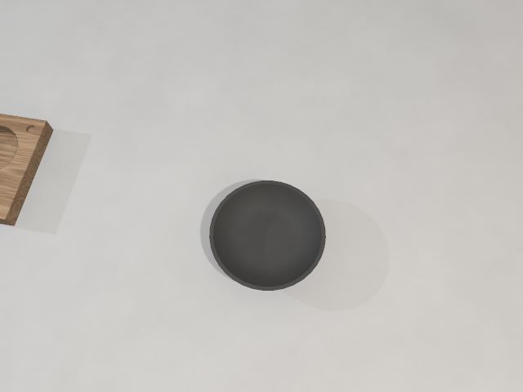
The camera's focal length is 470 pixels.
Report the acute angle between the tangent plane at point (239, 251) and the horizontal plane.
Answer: 7 deg
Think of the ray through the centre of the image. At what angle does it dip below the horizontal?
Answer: 66 deg
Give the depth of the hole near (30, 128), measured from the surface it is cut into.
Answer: 0.3 centimeters
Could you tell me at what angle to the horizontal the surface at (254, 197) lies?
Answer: 45 deg
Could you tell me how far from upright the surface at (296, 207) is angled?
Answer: 47 deg
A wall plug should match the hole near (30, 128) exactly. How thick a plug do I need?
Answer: 0.7 centimeters
